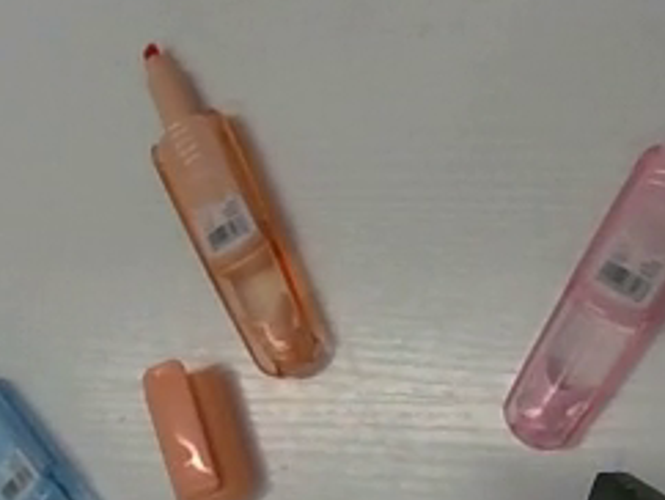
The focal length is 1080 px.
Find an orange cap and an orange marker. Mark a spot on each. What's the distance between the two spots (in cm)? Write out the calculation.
Orange cap: at (196, 410), depth ≈ 31.5 cm
Orange marker: at (201, 163), depth ≈ 32.1 cm
Difference across the image ≈ 7.3 cm
Depth difference = 32.1 - 31.5 = 0.6 cm
Straight-line distance = √(difference across the image² + depth difference²) = √(7.3² + 0.6²) = 7.3 cm
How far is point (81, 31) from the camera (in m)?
0.354
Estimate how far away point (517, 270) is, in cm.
29.7
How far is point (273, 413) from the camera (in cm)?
32.2
